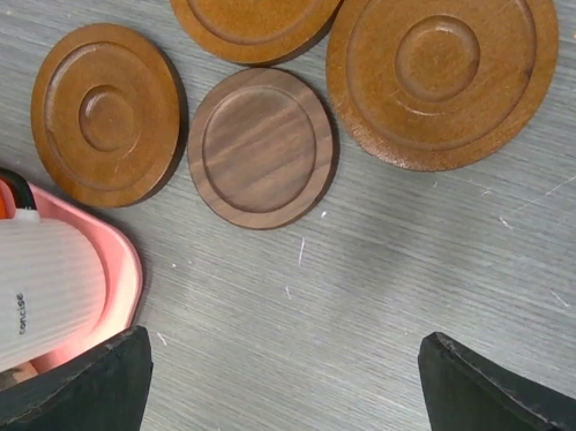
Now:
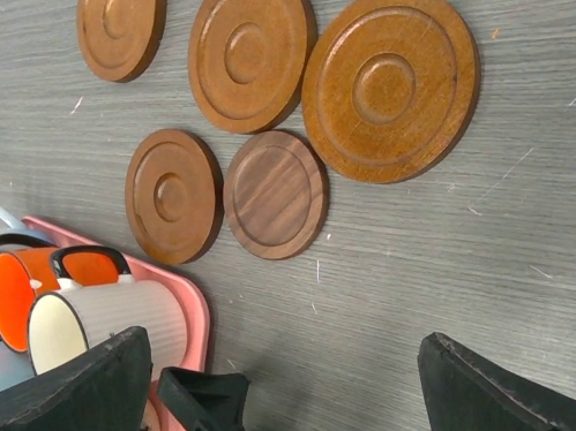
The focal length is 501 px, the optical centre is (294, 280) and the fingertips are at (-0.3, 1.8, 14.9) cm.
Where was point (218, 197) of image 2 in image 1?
[181, 135]
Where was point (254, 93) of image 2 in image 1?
[260, 14]
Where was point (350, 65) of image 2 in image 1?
[400, 17]
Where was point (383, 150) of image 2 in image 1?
[421, 131]
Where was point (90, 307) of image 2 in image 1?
out of view
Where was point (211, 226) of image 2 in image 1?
[165, 170]
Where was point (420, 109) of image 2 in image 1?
[477, 96]
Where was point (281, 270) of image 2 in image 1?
[251, 241]
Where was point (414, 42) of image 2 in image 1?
[490, 14]
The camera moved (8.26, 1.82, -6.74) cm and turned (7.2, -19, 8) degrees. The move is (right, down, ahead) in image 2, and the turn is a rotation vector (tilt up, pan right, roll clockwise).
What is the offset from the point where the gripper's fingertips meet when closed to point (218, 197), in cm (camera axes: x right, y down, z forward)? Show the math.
Same point in image 1: (181, 135)
Lens distortion: small
Corrected for the turn = (181, 135) rotated by (-7.2, 19, -8) degrees = (336, 209)
Shift in x = 336 - 218 = 118 px
Pixels from centre = 336 - 294 = 42 px
Depth = (focal length * move right - pixels from centre * move ahead) / shift = (501 * 8.26 - 42 * (-6.74)) / 118 = (4138.26 - (-283.08)) / 118 = 4421.34 / 118 = 37.5 cm
Right of the camera = (x - centre x) * depth / focal length = (218 - 294) * 37.5 / 501 = -5.7 cm
Down from the camera = (y - centre y) * depth / focal length = (197 - 280) * 37.5 / 501 = -6.2 cm
From the fingertips = (right, down, depth) - fingertips = (-5.7, -6.2, 37.5) - (-0.3, 1.8, 14.9) = (-5.4, -8.0, 22.6) cm
Between the fingers? no
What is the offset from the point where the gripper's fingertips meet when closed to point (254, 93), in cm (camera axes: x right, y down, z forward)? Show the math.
Same point in image 1: (260, 14)
Lens distortion: small
Corrected for the turn = (260, 14) rotated by (-7.2, 19, -8) degrees = (394, 81)
Shift in x = 394 - 254 = 140 px
Pixels from centre = 394 - 294 = 100 px
Depth = (focal length * move right - pixels from centre * move ahead) / shift = (501 * 8.26 - 100 * (-6.74)) / 140 = (4138.26 - (-674)) / 140 = 4812.26 / 140 = 34.4 cm
Right of the camera = (x - centre x) * depth / focal length = (254 - 294) * 34.4 / 501 = -2.7 cm
Down from the camera = (y - centre y) * depth / focal length = (93 - 280) * 34.4 / 501 = -12.8 cm
From the fingertips = (right, down, depth) - fingertips = (-2.7, -12.8, 34.4) - (-0.3, 1.8, 14.9) = (-2.4, -14.6, 19.5) cm
Between the fingers? no
